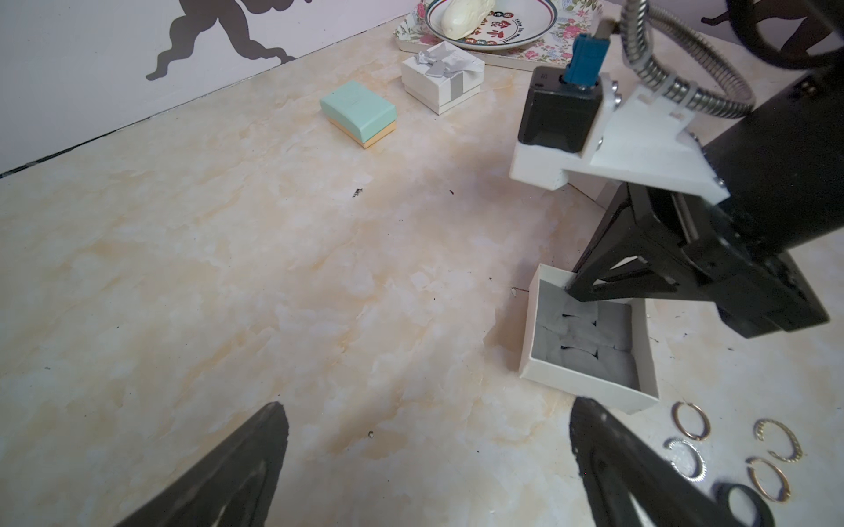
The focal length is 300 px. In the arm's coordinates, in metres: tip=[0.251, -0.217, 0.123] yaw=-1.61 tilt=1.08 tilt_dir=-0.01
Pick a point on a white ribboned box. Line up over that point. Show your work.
White ribboned box: at (443, 88)
Where the gripper would land: (434, 445)
Offset right in the picture ≈ 0.018 m
Offset up in the picture ≈ 0.334 m
Picture right, in the arm's axes = (cos(yaw), sin(yaw)) = (cos(-1.61), sin(-1.61)) = (-0.039, -0.999)
Picture up, in the arm's axes = (-sin(yaw), cos(yaw)) = (0.999, -0.039)
Move = offset right × picture right + offset up × picture up = 0.018 × (-0.039, -0.999) + 0.334 × (0.999, -0.039) = (0.333, -0.031) m
Goal = tip + move = (0.251, -0.217) + (0.333, -0.031) = (0.584, -0.248) m
Length of the move = √(0.333² + (-0.031)²) = 0.334 m
Already lined up (within 0.02 m)? 0.334 ≥ 0.02, so no
